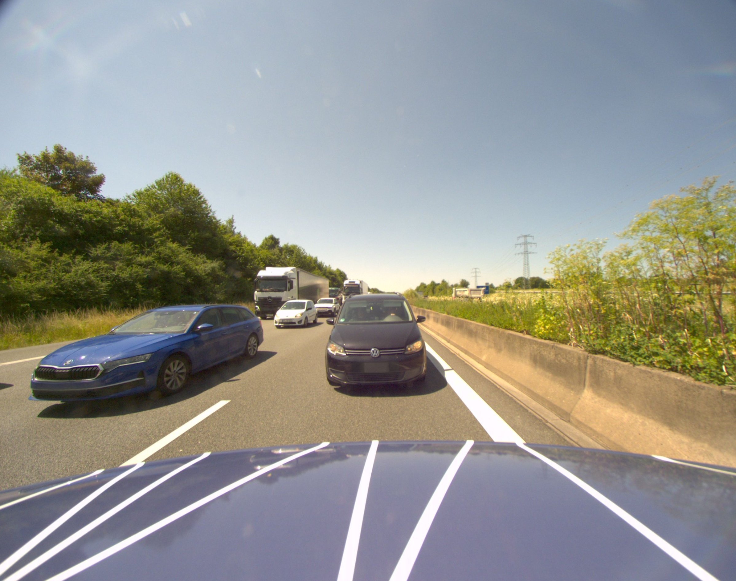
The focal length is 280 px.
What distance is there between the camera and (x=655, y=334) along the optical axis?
276 cm

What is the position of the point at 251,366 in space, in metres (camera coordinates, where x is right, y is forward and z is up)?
(-2.91, 7.02, -1.92)

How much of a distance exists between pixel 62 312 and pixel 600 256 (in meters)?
22.4

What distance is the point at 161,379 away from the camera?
4.47 metres

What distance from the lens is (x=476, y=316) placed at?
803cm

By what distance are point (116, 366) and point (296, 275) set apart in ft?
61.3

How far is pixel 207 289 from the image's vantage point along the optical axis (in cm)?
2645

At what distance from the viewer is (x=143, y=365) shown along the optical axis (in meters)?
4.25

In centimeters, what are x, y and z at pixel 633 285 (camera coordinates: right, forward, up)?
(275, 283, 5)

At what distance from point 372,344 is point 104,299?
70.4ft

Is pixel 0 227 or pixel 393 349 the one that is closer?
pixel 393 349

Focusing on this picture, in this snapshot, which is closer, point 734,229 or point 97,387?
point 734,229

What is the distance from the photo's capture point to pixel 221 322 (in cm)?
639

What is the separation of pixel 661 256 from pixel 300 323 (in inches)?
536

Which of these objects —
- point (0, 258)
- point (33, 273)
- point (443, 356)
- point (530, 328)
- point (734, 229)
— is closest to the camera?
point (734, 229)

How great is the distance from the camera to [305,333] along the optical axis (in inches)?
527

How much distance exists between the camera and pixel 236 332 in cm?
669

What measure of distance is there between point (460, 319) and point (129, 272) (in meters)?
21.9

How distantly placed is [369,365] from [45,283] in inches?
770

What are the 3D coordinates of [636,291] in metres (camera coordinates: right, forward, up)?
(2.79, 2.83, -0.02)

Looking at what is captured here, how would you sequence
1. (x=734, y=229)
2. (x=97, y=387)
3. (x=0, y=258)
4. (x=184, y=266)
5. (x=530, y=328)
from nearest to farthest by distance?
(x=734, y=229) → (x=97, y=387) → (x=530, y=328) → (x=0, y=258) → (x=184, y=266)

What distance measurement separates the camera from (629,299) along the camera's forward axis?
10.1 ft

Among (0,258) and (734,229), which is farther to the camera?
(0,258)
